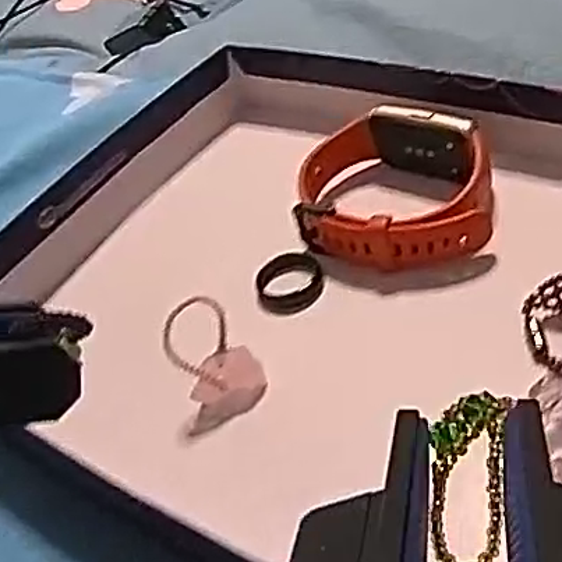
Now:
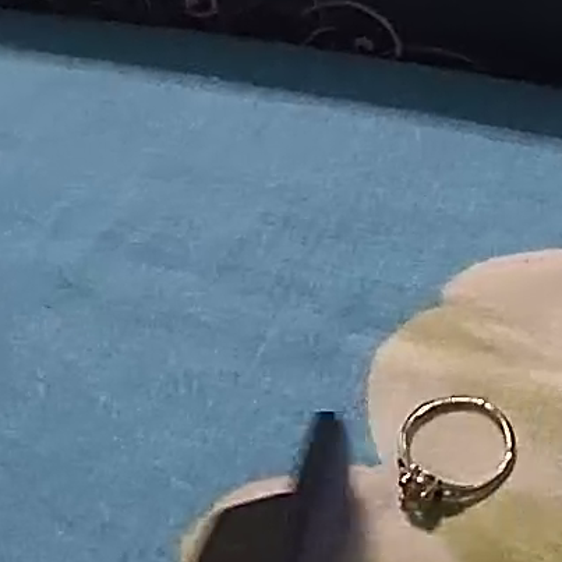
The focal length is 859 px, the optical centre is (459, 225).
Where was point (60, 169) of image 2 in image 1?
out of view
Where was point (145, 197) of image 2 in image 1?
out of view
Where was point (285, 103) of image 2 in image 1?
out of view
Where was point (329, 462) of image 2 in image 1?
out of view
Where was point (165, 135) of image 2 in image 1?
out of view
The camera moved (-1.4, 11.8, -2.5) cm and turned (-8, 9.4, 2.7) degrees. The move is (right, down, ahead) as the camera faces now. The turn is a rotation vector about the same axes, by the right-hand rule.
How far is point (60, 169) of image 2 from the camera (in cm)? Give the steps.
Match in image 1: out of view, so can't triangulate
Estimated depth ≈ 18.5 cm
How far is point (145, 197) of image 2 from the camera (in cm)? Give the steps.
Match in image 1: out of view, so can't triangulate
Estimated depth ≈ 17.7 cm
